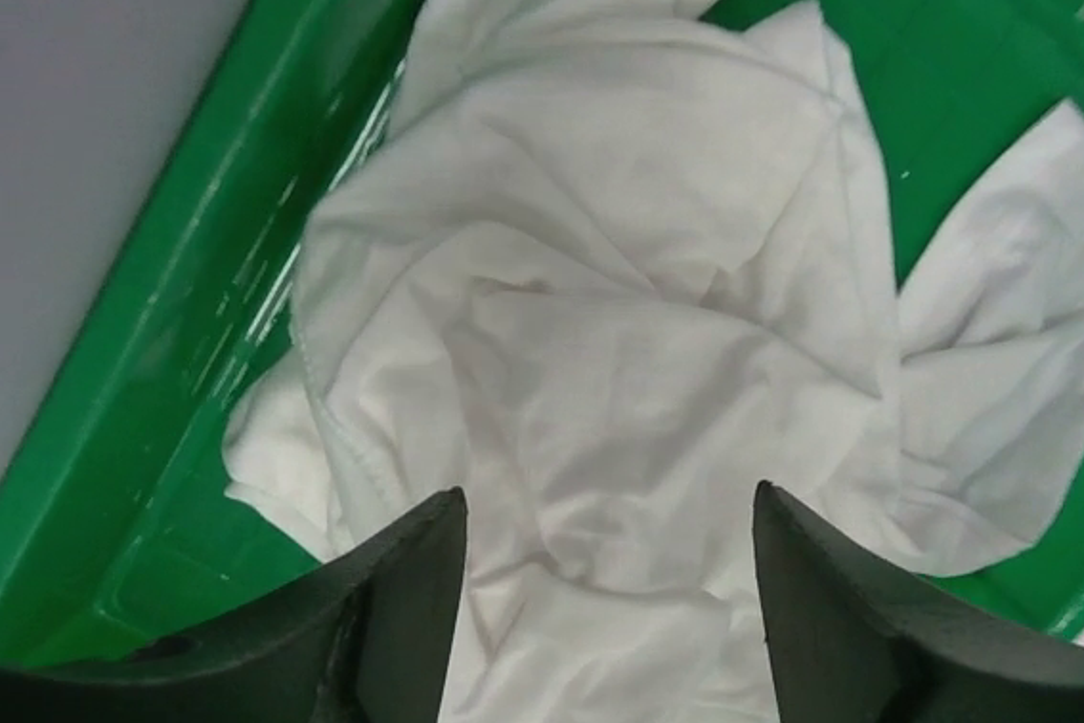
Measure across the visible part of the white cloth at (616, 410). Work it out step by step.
True size ≈ 19.4 cm
Edge pixels: (303, 253), (940, 573)
Apparent size = √((940 - 303)² + (573 - 253)²) = 713 px
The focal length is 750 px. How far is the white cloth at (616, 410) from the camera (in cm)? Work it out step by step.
Distance from the camera = focal length · true size / apparent size = 750 · 19.4 / 713 = 20.4 cm
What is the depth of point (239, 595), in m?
0.232
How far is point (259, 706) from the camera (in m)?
0.061
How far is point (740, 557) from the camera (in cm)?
21.0
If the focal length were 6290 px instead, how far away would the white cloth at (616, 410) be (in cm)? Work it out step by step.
Distance from the camera = focal length · true size / apparent size = 6290 · 19.4 / 713 = 171.1 cm
